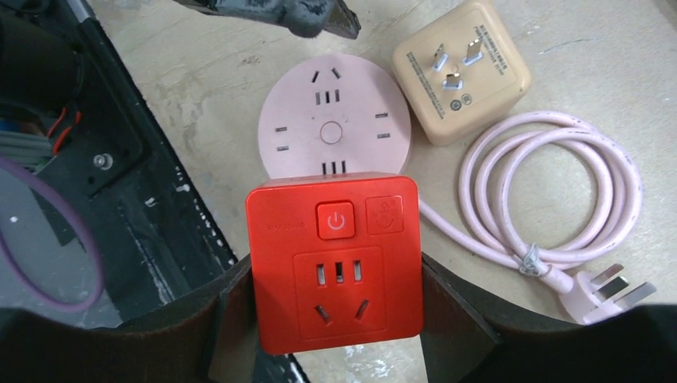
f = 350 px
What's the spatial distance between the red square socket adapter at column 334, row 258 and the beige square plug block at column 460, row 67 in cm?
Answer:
About 12.0 cm.
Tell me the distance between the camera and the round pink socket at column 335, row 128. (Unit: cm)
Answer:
About 22.0 cm.
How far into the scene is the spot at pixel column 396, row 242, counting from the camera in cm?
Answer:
About 12.1 cm.
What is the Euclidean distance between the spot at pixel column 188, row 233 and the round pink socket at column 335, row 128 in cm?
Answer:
About 14.7 cm.
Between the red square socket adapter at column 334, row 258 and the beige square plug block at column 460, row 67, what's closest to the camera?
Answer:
The red square socket adapter.
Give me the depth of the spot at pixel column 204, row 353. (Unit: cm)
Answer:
About 7.9 cm.
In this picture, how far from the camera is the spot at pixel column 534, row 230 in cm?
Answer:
About 22.3 cm.
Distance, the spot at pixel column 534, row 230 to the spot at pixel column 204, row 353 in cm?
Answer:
About 21.2 cm.
